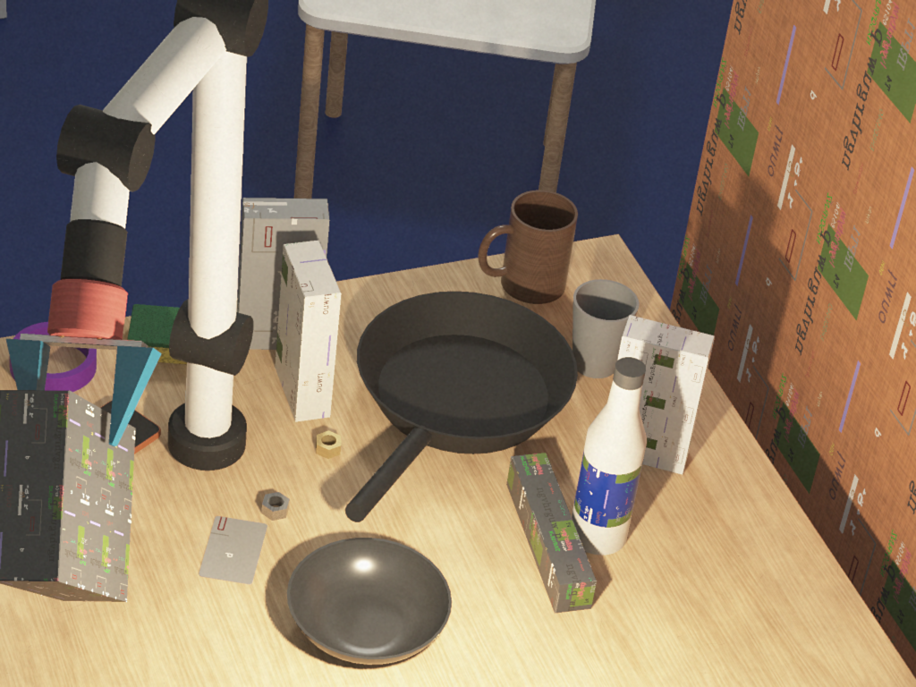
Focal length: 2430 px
How far is the box at (668, 386) from me, looking through this camera?
(A) 1.19 meters
(B) 2.52 meters
(C) 0.57 meters
=> B
Work out how far the bottle at (612, 464) is from the camera's viewpoint.
(A) 1.12 meters
(B) 2.40 meters
(C) 0.52 meters
(D) 5.17 meters
=> B
which is nearer, the point at (4, 572) or the mug at (535, 247)
(A) the point at (4, 572)
(B) the mug at (535, 247)
=> A
